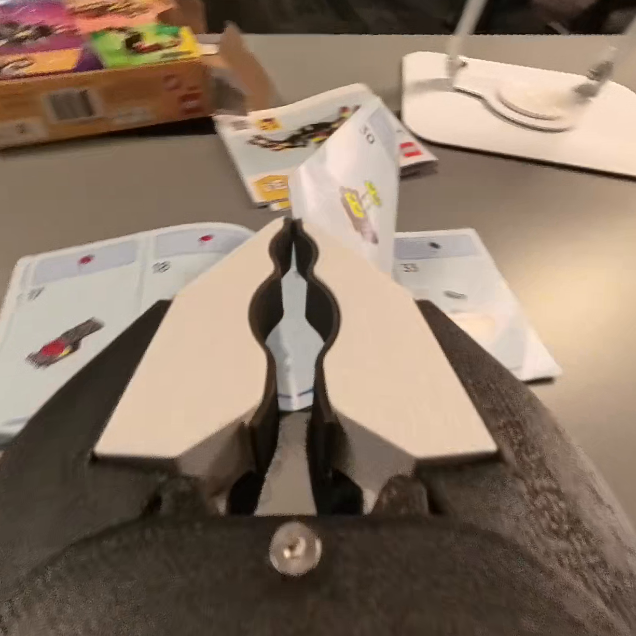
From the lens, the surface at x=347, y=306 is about 9.5 centimetres away.
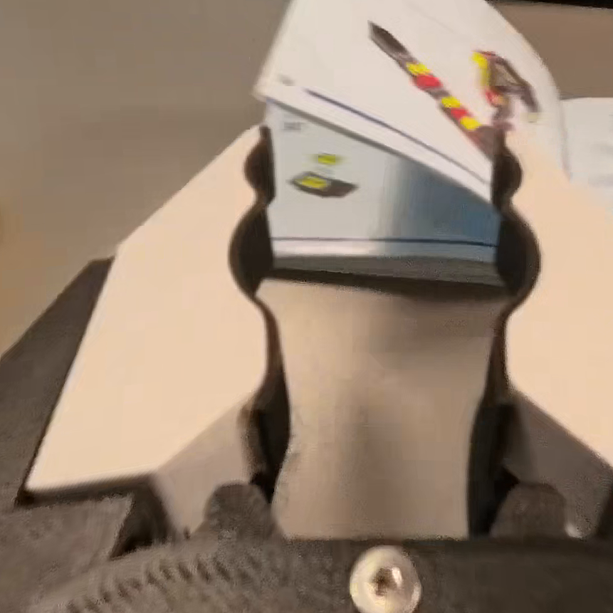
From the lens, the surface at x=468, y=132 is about 15.1 centimetres away.
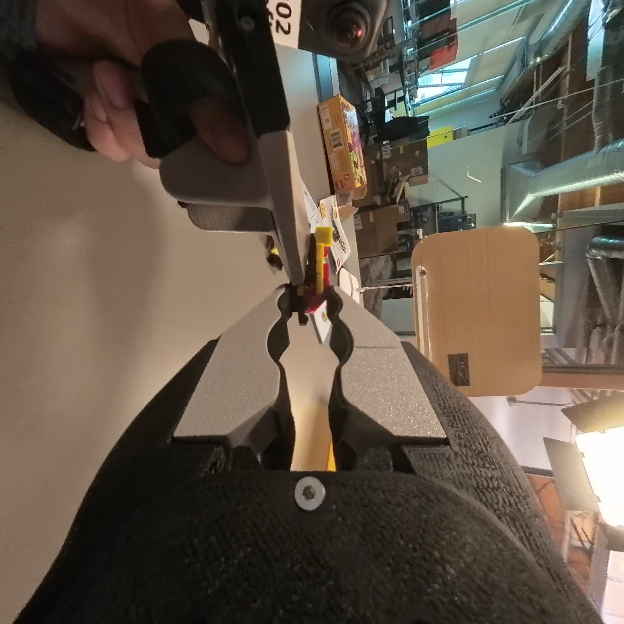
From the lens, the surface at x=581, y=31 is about 324.4 centimetres away.
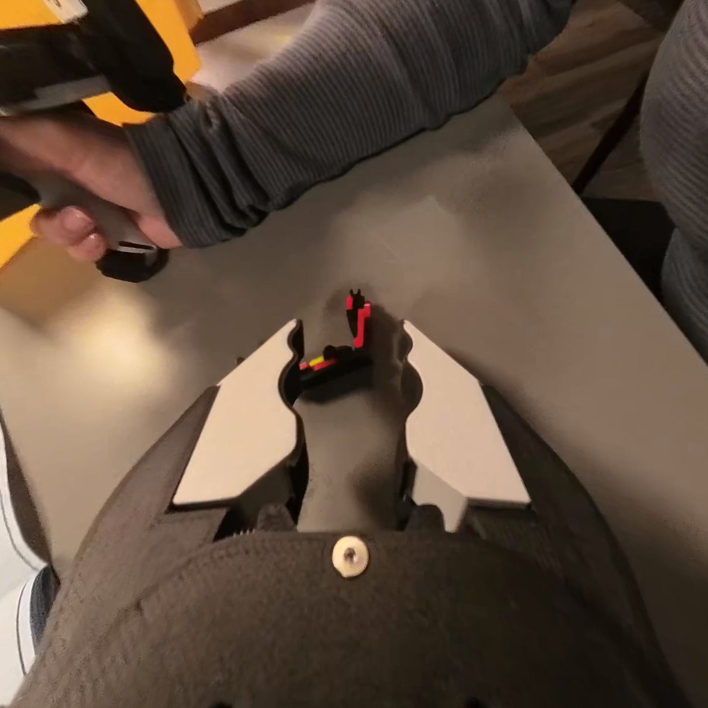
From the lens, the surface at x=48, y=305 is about 21.4 centimetres away.
